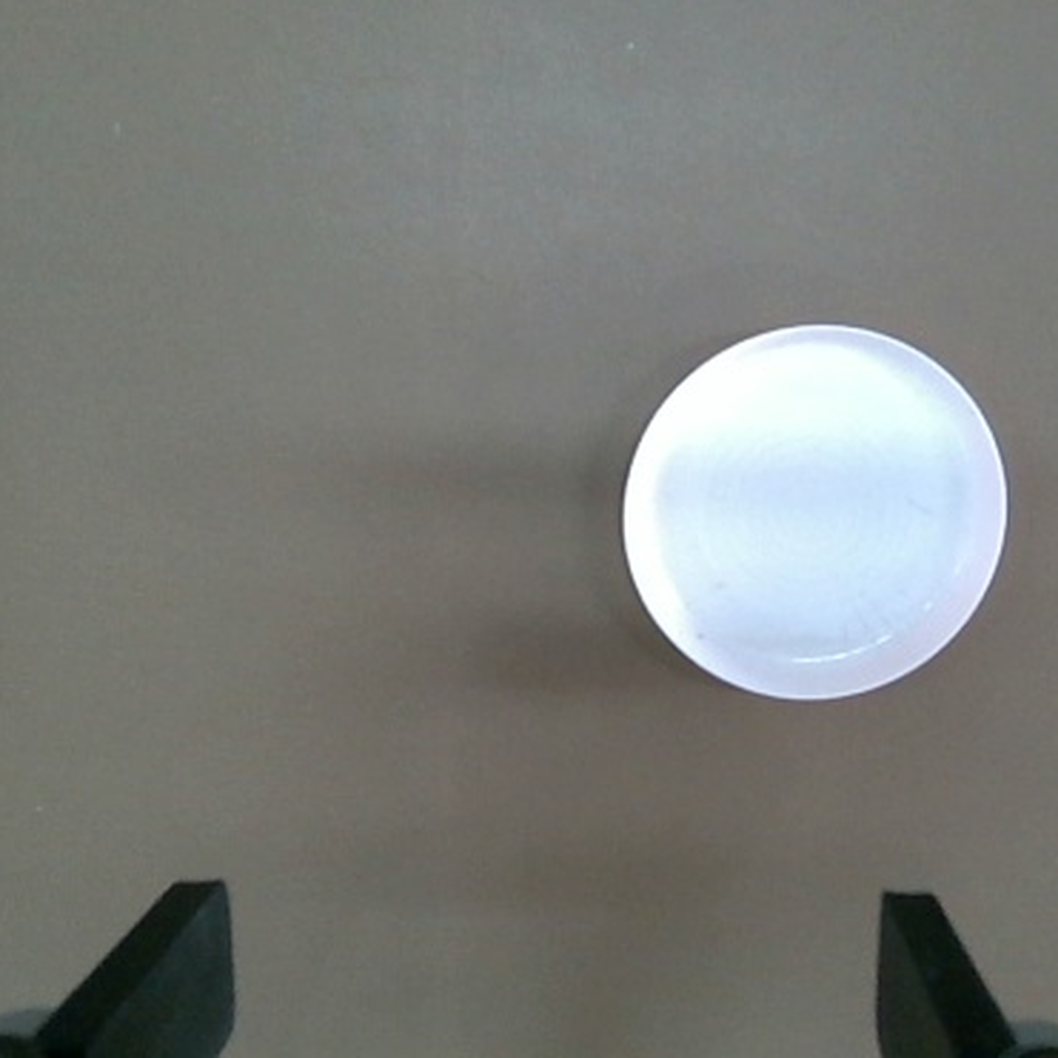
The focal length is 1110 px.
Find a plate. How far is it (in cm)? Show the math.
Position in the image: (817, 480)
Edge pixels: (625, 511), (1005, 511)
Span in pixels = 1005 - 625 = 380 px
Physical span ≈ 18.5 cm
Depth = focal length × physical span / span in pixels = 1110 × 18.5 / 380 = 54.0 cm
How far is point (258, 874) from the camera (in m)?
0.59
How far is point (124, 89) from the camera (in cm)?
50.7
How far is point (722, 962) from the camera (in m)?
0.60
